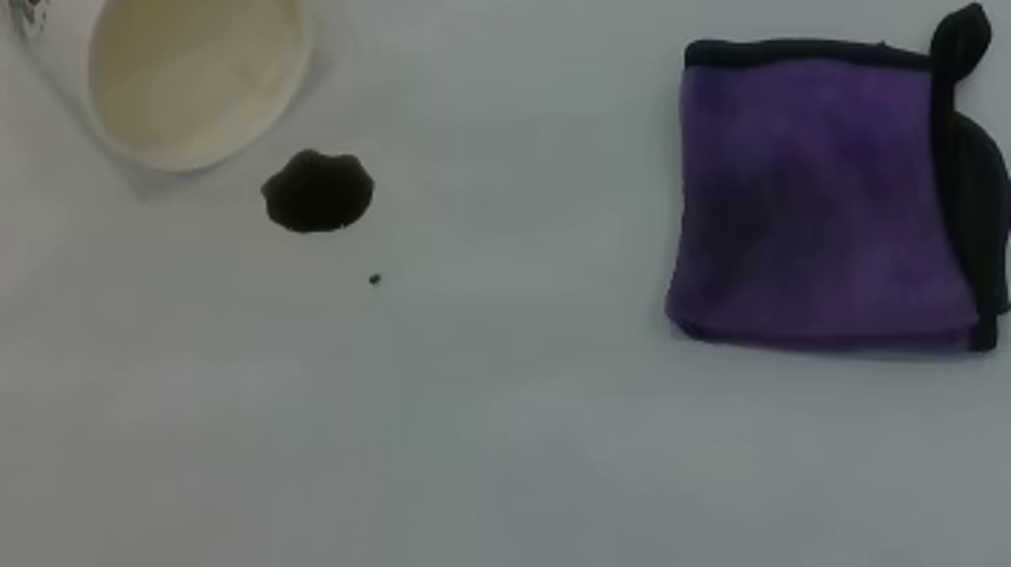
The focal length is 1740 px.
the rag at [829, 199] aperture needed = 0.11 metres
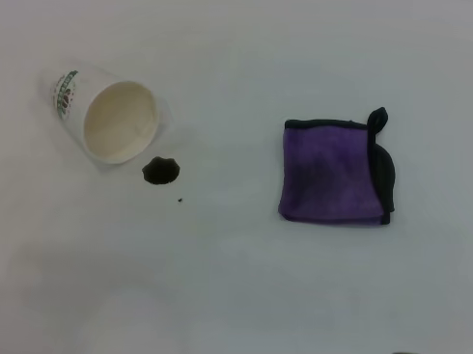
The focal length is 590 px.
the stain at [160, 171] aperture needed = 0.04 metres
